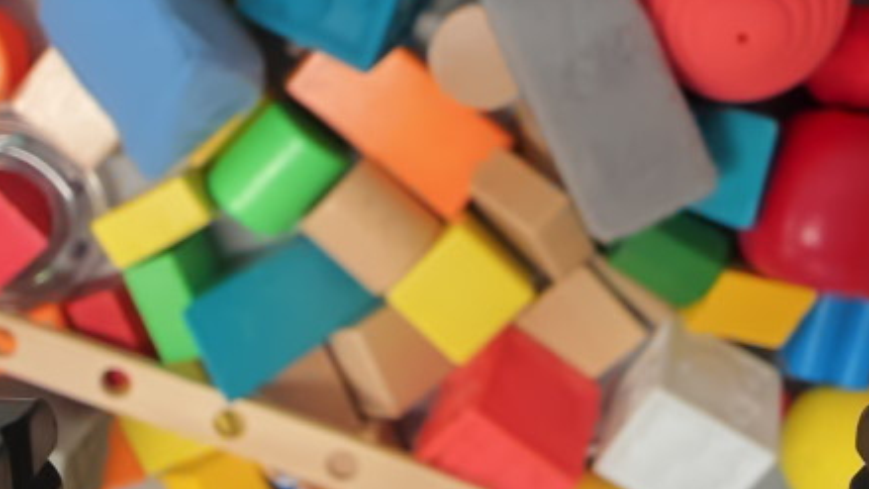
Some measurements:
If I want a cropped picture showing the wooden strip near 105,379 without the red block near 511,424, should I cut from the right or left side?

right

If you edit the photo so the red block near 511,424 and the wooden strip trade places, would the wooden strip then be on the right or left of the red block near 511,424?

right

